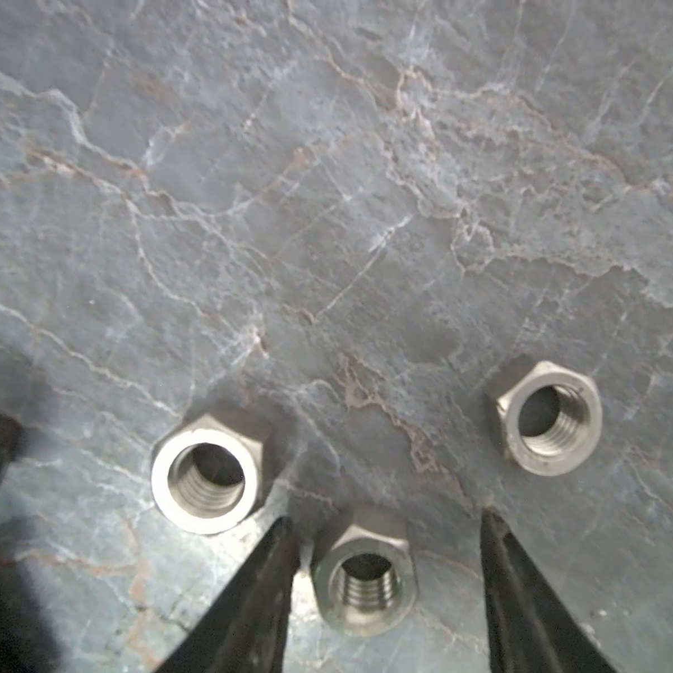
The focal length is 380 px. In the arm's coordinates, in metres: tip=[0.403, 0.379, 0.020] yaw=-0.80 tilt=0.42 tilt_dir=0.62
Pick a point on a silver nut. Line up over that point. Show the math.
Silver nut: pixel (364, 574)
Where the gripper would land: (398, 546)
Gap right in the picture ≈ -0.009 m
Gap up in the picture ≈ -0.009 m
Picture right, in the arm's axes = (cos(yaw), sin(yaw)) = (cos(-0.80), sin(-0.80)) = (0.697, -0.717)
Picture up, in the arm's axes = (-sin(yaw), cos(yaw)) = (0.717, 0.697)
Move = gap right · picture right + gap up · picture up = -0.009 · (0.697, -0.717) + (-0.009) · (0.717, 0.697) = (-0.013, 0.000) m
Target = tip + move = (0.403, 0.379) + (-0.013, 0.000) = (0.390, 0.379) m
Distance to move = √((-0.013)² + 0.000²) = 0.013 m
Lined up before moving (within 0.02 m)? 0.013 < 0.02, so yes
